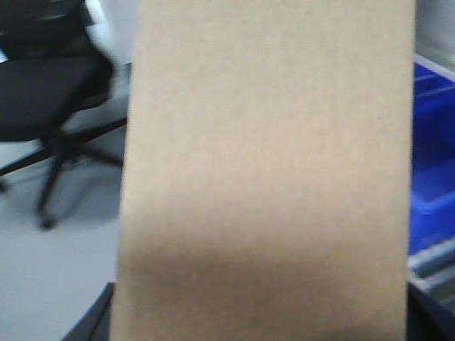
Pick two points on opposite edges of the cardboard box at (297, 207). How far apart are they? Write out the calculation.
True span ≈ 5.2 cm
Edges: (121, 203), (408, 211)
Span in pixels = √((408 − 121)² + (211 − 203)²) = 287 px
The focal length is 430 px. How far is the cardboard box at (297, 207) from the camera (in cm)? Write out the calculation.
Depth = focal length × true span ÷ span in pixels = 430 × 5.2 ÷ 287 = 7.8 cm
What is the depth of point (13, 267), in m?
1.423
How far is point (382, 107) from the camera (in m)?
0.083
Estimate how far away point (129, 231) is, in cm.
7.9
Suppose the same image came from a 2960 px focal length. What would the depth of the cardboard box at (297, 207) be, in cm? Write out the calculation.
Depth = focal length × true span ÷ span in pixels = 2960 × 5.2 ÷ 287 = 53.6 cm
